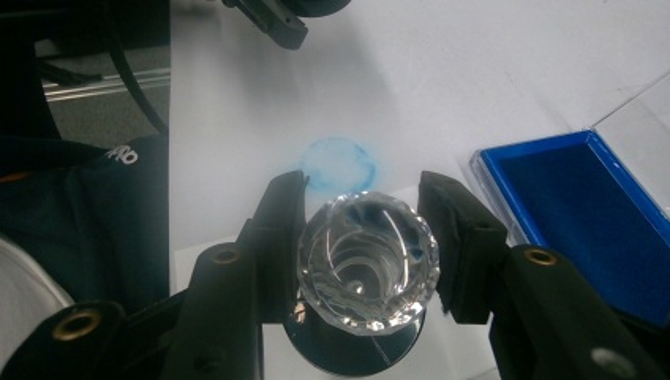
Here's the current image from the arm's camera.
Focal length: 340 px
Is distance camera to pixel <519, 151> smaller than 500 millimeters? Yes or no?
yes
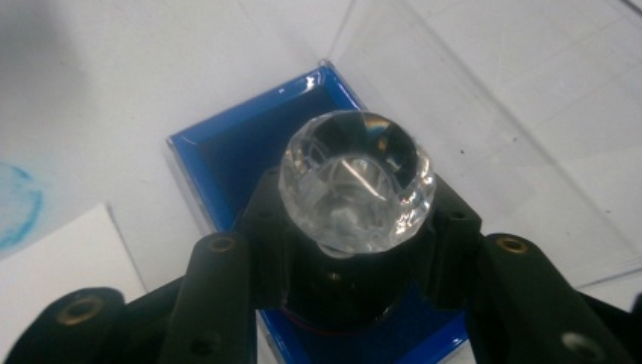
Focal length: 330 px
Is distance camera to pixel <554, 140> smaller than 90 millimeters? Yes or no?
no
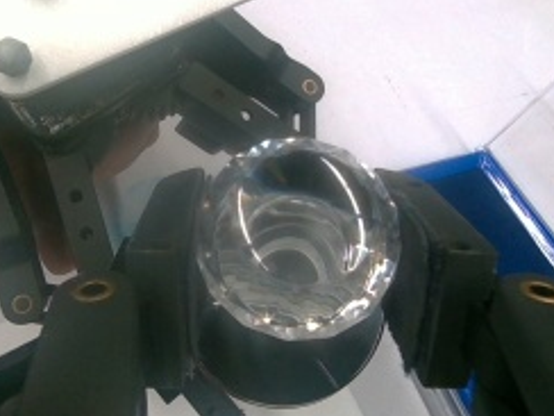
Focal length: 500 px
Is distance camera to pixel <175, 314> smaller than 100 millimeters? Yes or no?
yes
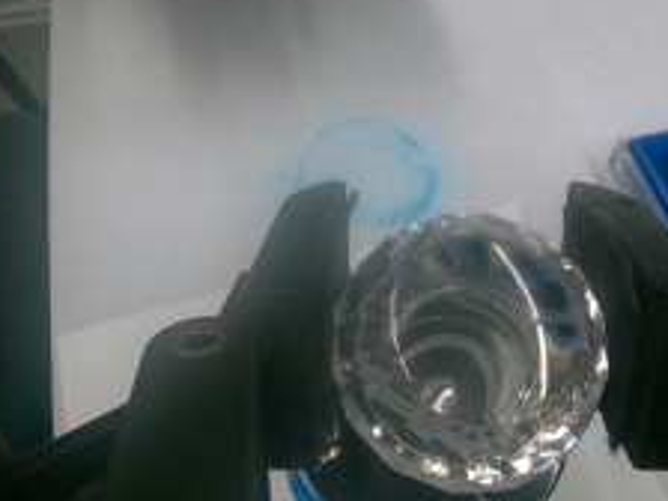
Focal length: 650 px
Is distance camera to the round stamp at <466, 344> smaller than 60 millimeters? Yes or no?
no
